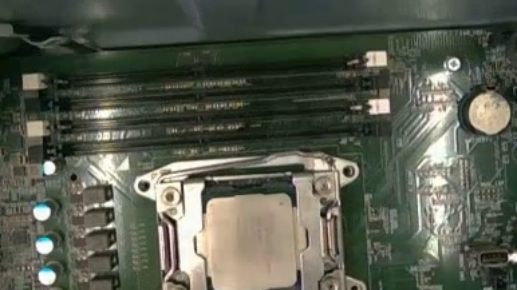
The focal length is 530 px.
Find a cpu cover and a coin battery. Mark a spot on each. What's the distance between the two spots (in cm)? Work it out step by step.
Cpu cover: pixel (173, 242), depth ~ 24.0 cm
Coin battery: pixel (488, 111), depth ~ 24.3 cm
Gap in the image plane ~ 15.5 cm
Depth gap = 24.3 - 24.0 = 0.3 cm
Straight-line distance = sqrt(gap in the image plane**2 + depth gap**2) = sqrt(15.5**2 + 0.3**2) = 15.5 cm
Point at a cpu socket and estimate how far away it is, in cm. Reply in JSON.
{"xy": [248, 234], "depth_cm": 23.7}
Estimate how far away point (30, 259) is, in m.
0.242
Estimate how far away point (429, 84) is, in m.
0.248
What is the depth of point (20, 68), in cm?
24.0
